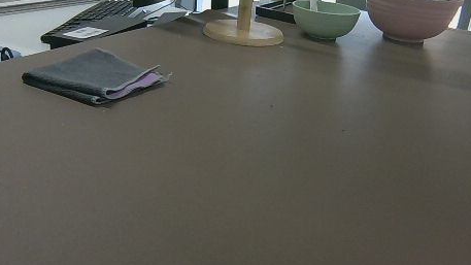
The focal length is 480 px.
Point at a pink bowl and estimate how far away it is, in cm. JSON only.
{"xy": [405, 19], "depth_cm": 92.9}
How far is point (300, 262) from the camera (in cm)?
32.6
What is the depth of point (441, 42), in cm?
101.4
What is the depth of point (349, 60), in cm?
80.9
